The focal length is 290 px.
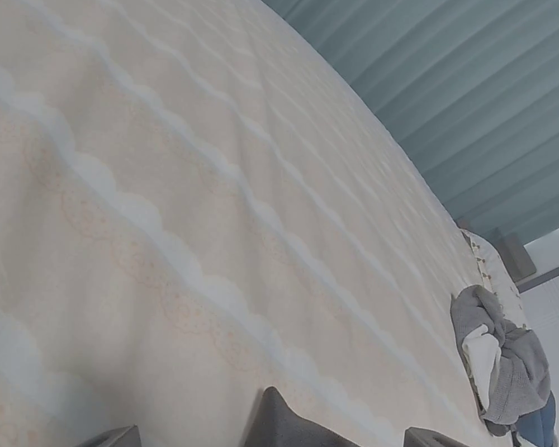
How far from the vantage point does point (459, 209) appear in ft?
4.865

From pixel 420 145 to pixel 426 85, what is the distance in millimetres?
290

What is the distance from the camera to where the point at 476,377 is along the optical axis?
0.319 meters

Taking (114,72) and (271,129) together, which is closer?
(114,72)

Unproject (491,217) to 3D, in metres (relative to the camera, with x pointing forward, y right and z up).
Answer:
(1.446, 1.178, 0.090)

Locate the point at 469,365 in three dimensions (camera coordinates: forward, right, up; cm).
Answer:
(33.8, 27.6, -18.7)

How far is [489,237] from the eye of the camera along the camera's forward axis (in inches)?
59.70

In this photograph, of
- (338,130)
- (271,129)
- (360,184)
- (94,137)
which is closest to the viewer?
(94,137)

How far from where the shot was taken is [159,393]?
8.6 centimetres

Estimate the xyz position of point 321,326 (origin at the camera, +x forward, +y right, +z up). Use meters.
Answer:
(0.169, 0.026, -0.062)

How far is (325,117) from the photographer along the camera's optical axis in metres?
0.460

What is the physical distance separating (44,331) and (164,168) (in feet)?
0.339

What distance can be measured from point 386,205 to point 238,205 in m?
0.309

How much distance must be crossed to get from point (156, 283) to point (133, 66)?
0.554 feet

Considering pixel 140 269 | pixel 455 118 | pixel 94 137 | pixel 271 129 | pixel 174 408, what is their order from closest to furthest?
pixel 174 408 < pixel 140 269 < pixel 94 137 < pixel 271 129 < pixel 455 118

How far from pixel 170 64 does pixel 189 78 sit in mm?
20

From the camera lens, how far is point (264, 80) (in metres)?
0.353

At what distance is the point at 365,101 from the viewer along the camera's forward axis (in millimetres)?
1350

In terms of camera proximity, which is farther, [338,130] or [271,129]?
[338,130]

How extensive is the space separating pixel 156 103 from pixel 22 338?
0.161 m

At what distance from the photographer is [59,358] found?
2.80 inches

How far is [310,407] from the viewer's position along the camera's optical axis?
127mm

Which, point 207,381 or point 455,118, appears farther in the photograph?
point 455,118
